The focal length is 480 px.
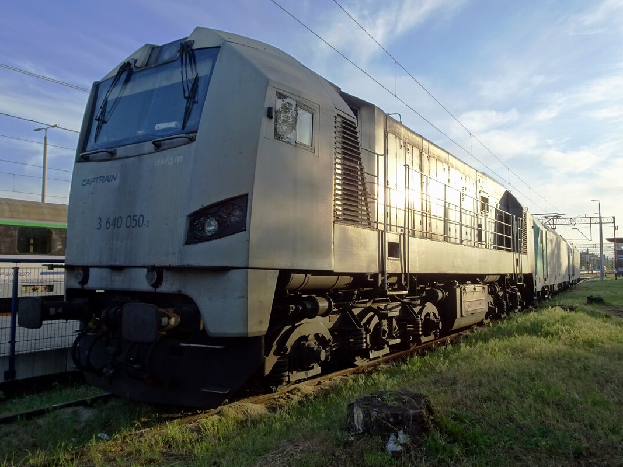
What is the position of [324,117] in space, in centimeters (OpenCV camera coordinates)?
(13, -122, 505)

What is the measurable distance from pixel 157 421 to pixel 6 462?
1304 millimetres

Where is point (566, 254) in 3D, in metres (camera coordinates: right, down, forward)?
(15.40, 1.25, 29.46)

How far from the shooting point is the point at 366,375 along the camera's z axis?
21.0 feet

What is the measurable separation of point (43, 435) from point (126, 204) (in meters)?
2.26

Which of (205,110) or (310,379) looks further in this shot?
(310,379)

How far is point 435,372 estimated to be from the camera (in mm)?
6058

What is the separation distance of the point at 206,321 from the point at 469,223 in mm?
8500

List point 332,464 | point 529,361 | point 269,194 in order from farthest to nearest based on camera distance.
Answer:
point 529,361 > point 269,194 > point 332,464

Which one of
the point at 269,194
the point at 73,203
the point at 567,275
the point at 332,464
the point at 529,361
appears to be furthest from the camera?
the point at 567,275

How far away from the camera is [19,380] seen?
6157 millimetres

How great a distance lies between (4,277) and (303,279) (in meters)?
5.65

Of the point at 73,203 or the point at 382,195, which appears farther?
the point at 382,195

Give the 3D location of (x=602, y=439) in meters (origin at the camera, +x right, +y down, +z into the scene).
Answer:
(2.29, 1.63, 3.85)

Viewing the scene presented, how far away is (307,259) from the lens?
4.55 metres

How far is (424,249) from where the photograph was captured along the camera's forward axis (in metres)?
7.22

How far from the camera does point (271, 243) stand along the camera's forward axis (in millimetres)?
4148

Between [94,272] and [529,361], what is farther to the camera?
[529,361]

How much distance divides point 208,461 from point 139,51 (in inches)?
168

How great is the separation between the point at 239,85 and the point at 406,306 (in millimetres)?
4338

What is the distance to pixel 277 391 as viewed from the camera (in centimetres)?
519

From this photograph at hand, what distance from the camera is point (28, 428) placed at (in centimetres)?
447

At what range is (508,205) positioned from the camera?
599 inches
